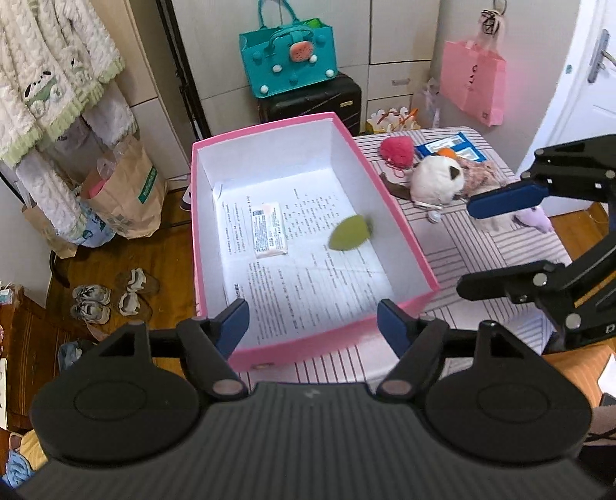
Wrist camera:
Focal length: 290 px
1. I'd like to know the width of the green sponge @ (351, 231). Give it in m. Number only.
0.057
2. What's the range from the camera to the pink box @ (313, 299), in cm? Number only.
34.5
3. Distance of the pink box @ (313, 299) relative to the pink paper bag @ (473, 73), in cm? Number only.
103.5
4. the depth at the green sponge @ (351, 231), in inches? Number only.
14.5
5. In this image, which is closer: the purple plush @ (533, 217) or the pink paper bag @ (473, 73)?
purple plush
